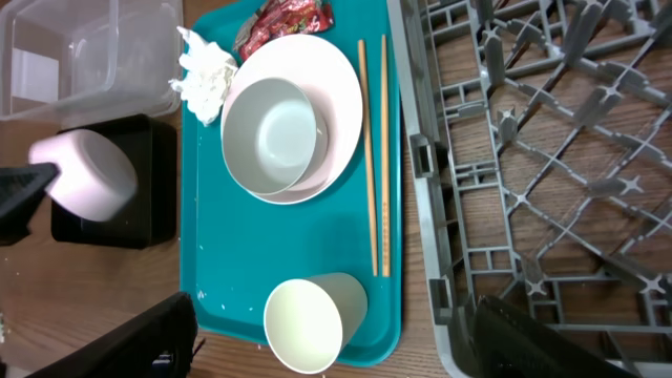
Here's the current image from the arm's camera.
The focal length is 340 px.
Between the cup at 316,309 and the red wrapper at 284,17, the one closer to the gripper's fingertips is the cup.
The sideways direction that takes the gripper away from the pale plate at 299,58 is right.
The sideways direction that takes the gripper toward the teal tray at 255,245 is left.
